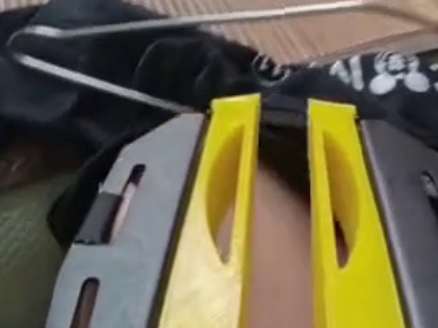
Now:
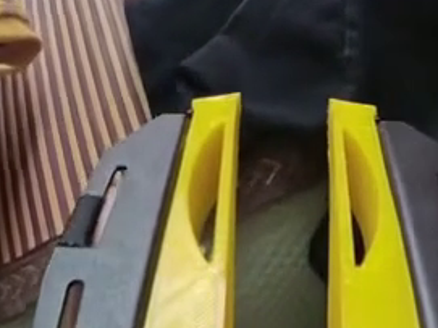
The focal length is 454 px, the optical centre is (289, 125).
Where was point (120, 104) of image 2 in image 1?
out of view
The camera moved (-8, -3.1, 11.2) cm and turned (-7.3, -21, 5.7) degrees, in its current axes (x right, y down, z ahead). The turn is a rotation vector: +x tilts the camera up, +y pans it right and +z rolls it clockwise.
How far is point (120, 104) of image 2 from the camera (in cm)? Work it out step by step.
In image 1: out of view, so can't triangulate
Estimated depth ≈ 32.8 cm
